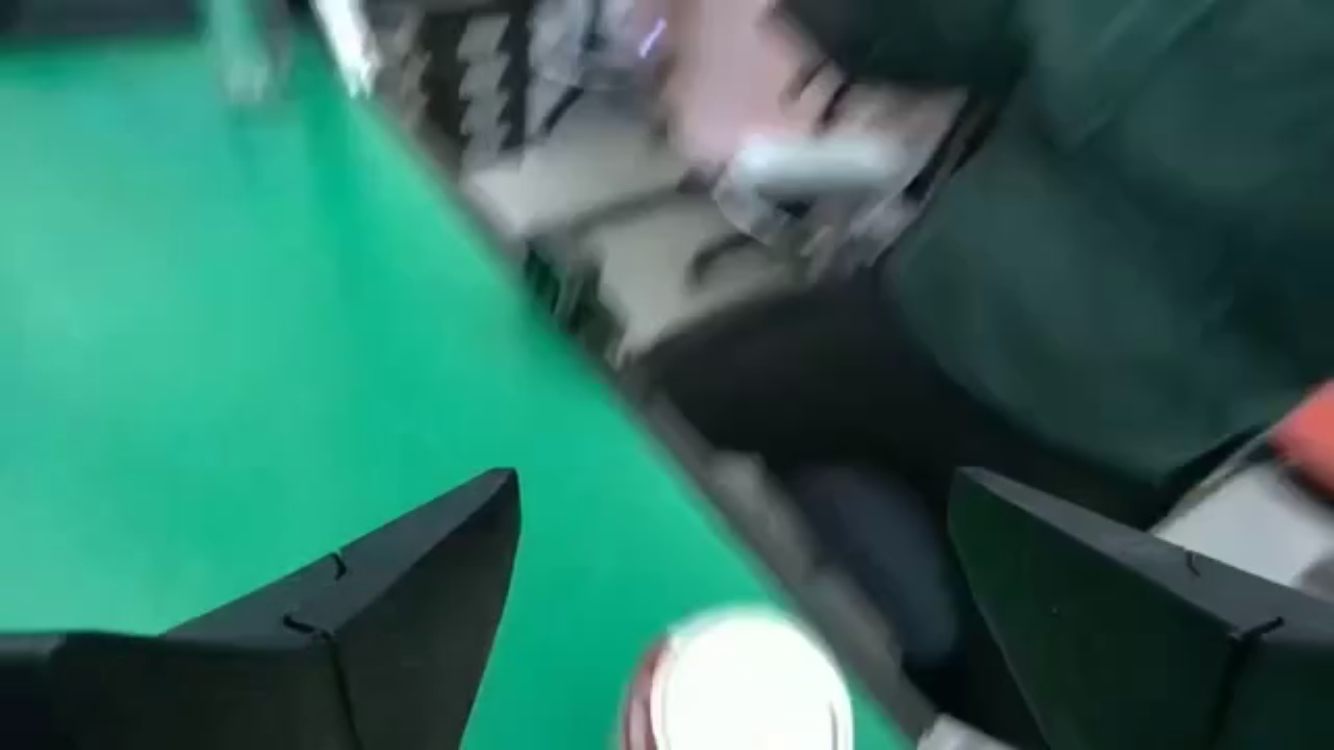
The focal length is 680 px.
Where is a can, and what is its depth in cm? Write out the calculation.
Location: (738, 686)
Opposite edges: (634, 679), (841, 679)
Size in pixels = 841 - 634 = 207 px
Physical size: about 5.8 cm
Distance = focal length * physical size / size in pixels = 680 * 5.8 / 207 = 19.1 cm
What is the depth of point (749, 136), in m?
1.94
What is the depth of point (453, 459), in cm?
35.0
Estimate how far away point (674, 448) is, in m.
0.39
